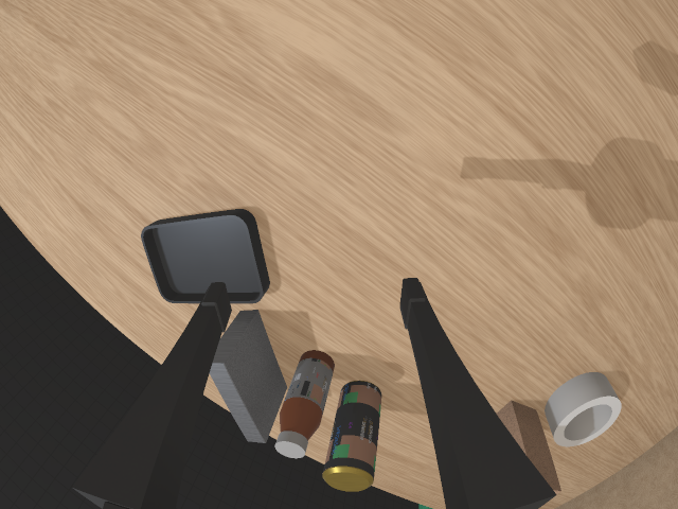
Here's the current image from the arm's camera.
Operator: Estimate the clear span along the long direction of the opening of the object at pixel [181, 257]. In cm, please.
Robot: 13.6cm.
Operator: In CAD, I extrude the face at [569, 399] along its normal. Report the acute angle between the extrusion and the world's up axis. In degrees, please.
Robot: 90 deg.
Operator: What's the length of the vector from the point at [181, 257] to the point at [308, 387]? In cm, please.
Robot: 20.6cm.
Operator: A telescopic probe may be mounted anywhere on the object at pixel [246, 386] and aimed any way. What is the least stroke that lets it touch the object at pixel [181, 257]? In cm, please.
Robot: 2.1cm.
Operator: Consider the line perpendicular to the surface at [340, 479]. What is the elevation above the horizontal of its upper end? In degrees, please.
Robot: 90 deg.
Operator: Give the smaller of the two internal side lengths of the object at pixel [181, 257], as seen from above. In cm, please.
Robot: 9.2cm.
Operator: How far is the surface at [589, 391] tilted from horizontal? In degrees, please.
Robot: 90 deg.
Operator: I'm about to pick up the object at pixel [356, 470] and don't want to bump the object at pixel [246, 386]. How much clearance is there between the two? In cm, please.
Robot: 7.3cm.
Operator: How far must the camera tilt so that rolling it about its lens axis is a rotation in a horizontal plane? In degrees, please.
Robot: 25 deg.
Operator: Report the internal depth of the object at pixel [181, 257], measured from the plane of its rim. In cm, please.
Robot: 1.9cm.
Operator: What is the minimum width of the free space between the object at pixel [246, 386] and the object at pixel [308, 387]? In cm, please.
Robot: 3.0cm.
